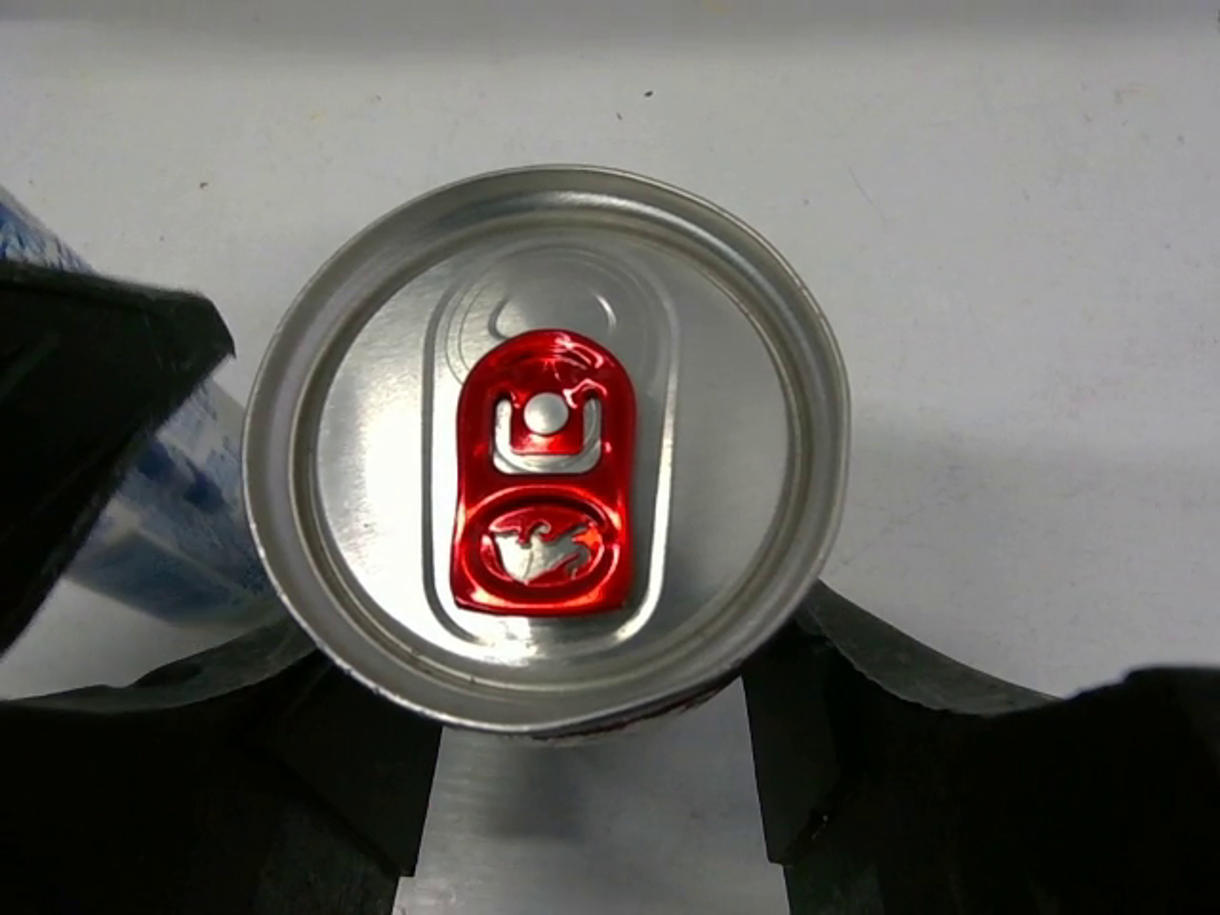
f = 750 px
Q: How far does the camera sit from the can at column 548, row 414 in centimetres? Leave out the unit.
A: 8.1
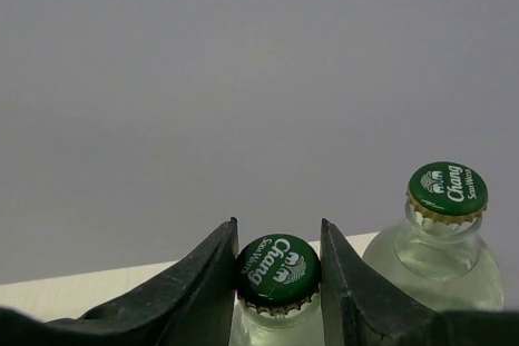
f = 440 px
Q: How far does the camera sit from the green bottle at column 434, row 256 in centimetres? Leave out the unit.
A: 16.5
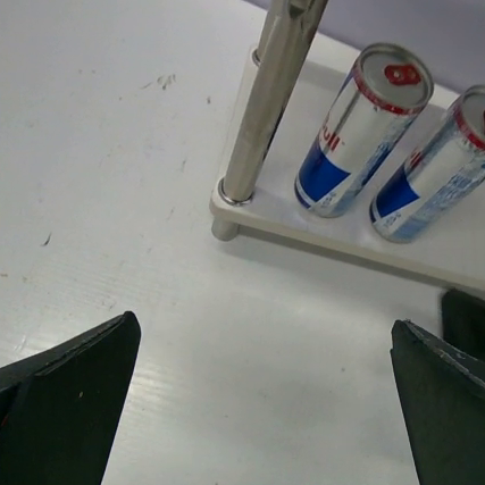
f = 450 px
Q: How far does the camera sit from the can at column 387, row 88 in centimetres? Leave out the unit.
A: 26.3
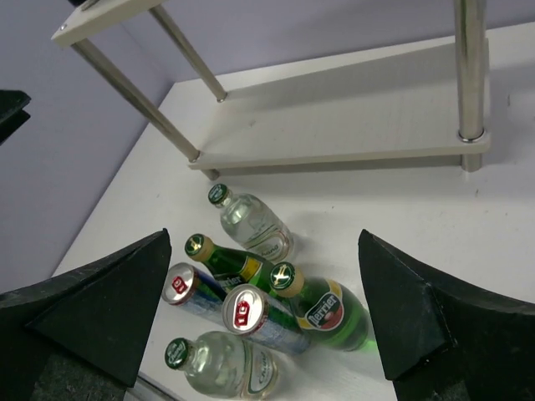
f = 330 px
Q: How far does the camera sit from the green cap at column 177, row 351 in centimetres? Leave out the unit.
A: 30.2
